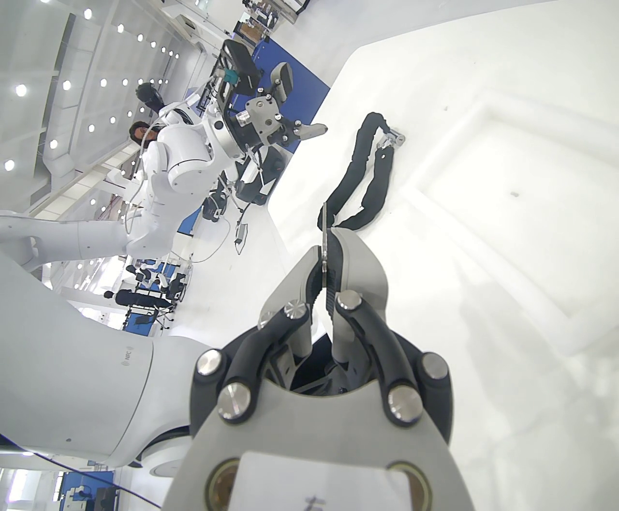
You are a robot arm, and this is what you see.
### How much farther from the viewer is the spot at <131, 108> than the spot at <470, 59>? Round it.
Approx. 479 cm

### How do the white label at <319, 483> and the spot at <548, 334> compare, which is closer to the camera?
The white label at <319, 483>

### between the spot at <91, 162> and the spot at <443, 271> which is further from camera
The spot at <91, 162>

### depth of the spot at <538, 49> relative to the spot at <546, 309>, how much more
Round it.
Approx. 7 cm

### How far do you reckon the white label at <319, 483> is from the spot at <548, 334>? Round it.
Approx. 26 cm

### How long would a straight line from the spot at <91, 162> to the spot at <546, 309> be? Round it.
Approx. 695 cm

